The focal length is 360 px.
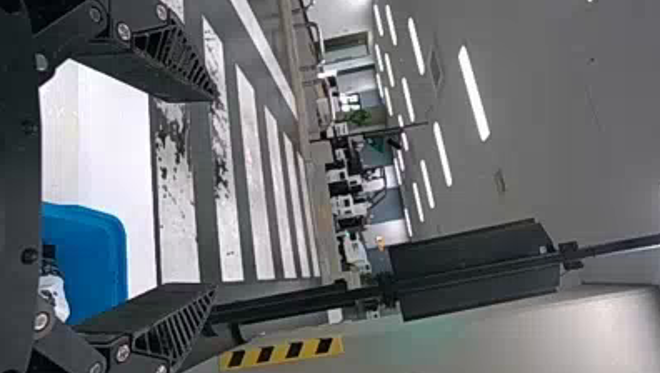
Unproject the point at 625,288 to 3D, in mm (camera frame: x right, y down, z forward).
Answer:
(1789, 620, 2094)

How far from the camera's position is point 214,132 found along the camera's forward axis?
2.932 m

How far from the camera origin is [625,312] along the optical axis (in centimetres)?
200.7

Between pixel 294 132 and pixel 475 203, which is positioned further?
pixel 294 132

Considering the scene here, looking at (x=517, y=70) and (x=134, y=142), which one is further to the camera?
(x=517, y=70)

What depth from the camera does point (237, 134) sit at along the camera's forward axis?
11.507ft

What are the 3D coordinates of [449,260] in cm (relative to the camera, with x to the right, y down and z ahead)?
(53.0, 33.0, 158.4)

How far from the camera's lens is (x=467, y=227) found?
6226 millimetres

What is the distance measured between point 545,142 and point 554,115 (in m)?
0.295

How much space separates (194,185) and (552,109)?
2.814 m

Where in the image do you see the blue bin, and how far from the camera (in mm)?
(84, 257), 417 mm

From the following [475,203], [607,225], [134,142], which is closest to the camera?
[134,142]

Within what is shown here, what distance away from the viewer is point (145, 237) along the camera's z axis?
629 millimetres

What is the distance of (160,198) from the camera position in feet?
6.585

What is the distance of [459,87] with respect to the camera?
5334 millimetres

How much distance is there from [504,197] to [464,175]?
164.5 centimetres

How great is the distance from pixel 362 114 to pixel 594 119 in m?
9.895

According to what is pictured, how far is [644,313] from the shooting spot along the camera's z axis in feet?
6.534
